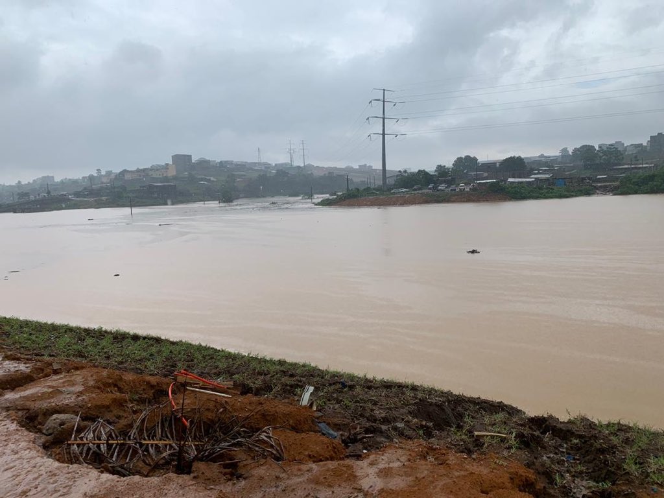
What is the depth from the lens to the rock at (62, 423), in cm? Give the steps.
Edge pixels: (42, 433), (77, 416)
True size parallel to the image plane ≈ 26.9 cm
Apparent size = √((77 − 42)² + (433 − 416)²) = 39 px
Focal length ≈ 460 px
Depth = focal length × true size ÷ apparent size = 460 × 26.9 ÷ 39 = 317.3 cm
